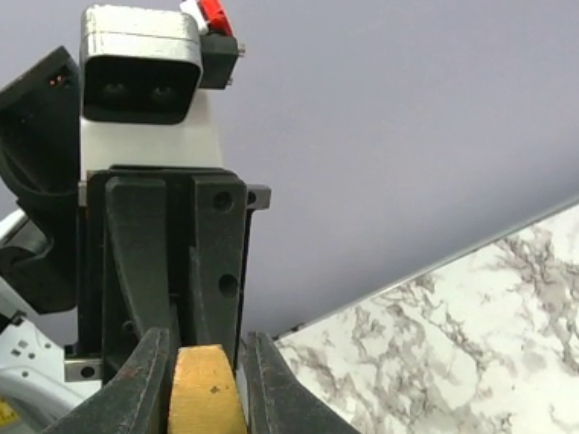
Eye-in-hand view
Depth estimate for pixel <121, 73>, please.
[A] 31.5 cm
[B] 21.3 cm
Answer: B
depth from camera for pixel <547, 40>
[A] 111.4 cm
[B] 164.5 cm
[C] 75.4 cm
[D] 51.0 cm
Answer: C
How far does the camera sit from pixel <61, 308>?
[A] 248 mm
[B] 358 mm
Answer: B
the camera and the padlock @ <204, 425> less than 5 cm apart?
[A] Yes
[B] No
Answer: B
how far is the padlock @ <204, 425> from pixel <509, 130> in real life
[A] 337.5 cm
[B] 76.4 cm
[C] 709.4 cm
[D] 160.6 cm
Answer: B
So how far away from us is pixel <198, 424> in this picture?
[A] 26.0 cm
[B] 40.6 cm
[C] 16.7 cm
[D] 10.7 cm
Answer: D
